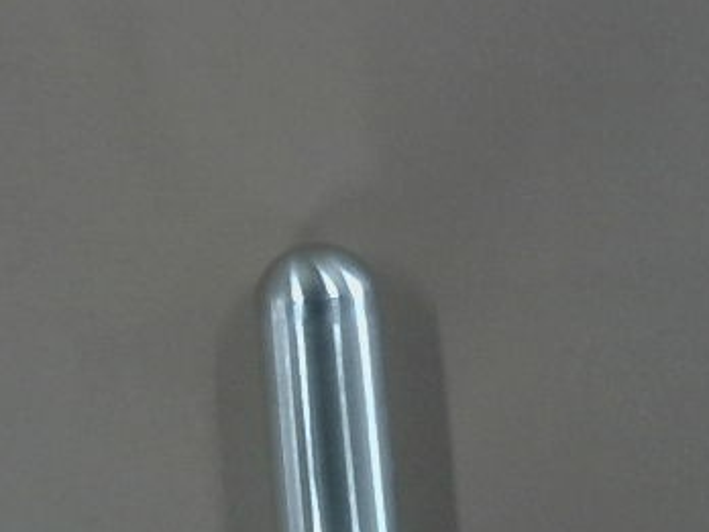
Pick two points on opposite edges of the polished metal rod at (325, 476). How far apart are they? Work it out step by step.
Real span ≈ 2.3 cm
Edge pixels: (279, 481), (389, 470)
Span in the image = sqrt((389 - 279)^2 + (481 - 470)^2) = 111 px
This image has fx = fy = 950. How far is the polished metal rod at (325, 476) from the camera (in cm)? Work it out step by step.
Depth = focal length * real span / span in the image = 950 * 2.3 / 111 = 19.7 cm
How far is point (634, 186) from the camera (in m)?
0.202
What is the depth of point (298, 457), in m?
0.196
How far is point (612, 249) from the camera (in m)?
0.203
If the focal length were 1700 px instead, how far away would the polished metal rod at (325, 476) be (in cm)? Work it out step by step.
Depth = focal length * real span / span in the image = 1700 * 2.3 / 111 = 35.2 cm
